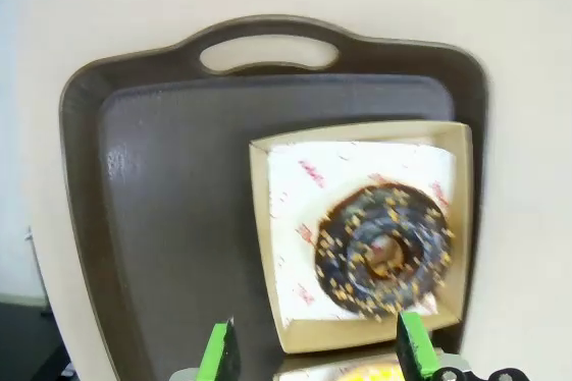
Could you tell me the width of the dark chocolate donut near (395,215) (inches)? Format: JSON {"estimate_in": 3.5}
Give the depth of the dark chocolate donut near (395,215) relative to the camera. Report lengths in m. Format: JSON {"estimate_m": 0.224}
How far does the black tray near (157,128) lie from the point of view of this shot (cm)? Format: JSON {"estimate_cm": 22.8}
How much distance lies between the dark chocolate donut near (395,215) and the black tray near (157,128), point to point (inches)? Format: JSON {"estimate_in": 6.6}
